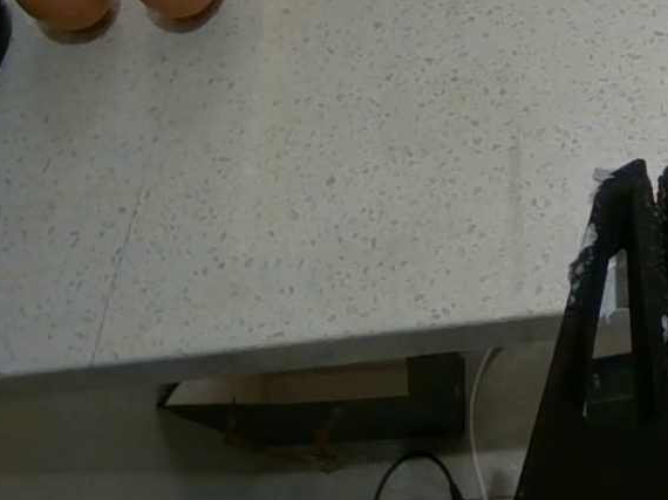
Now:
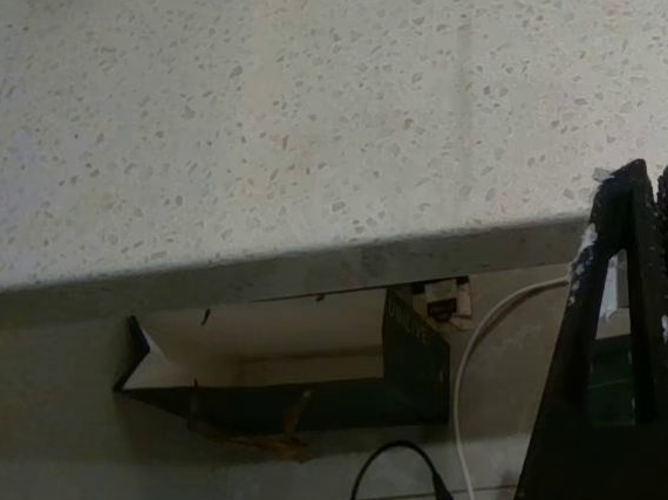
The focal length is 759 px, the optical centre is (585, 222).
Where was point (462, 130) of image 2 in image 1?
[515, 236]
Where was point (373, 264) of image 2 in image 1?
[446, 340]
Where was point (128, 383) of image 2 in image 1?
[170, 399]
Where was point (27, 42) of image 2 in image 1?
[156, 152]
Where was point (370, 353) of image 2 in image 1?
[391, 369]
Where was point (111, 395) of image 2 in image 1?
[156, 410]
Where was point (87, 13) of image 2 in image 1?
[204, 127]
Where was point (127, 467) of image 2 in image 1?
[168, 478]
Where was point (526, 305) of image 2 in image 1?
hidden
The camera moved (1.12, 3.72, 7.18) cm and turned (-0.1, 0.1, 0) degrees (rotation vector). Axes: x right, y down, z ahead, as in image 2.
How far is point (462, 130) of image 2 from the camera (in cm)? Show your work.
In image 1: (515, 236)
Lens distortion: small
Without the rotation = (515, 236) rotated by (0.1, -0.1, 0) degrees = (514, 235)
Shift in y = 235 − 130 = 105 px
Pixels from centre = 235 − 222 = 13 px
Depth = (focal length × move down − pixels from centre × move ahead) ÷ shift = (759 × 3.72 − 13 × 7.18) ÷ 105 = (2823.48 − 93.34) ÷ 105 = 2730.14 ÷ 105 = 26.0 cm
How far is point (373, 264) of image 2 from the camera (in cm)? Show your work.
In image 1: (446, 340)
Lens distortion: small
Without the rotation = (446, 340) rotated by (0.1, -0.1, 0) degrees = (445, 339)
Shift in y = 339 − 264 = 75 px
Pixels from centre = 339 − 222 = 117 px
Depth = (focal length × move down − pixels from centre × move ahead) ÷ shift = (759 × 3.72 − 117 × 7.18) ÷ 75 = (2823.48 − 840.06) ÷ 75 = 1983.42 ÷ 75 = 26.4 cm
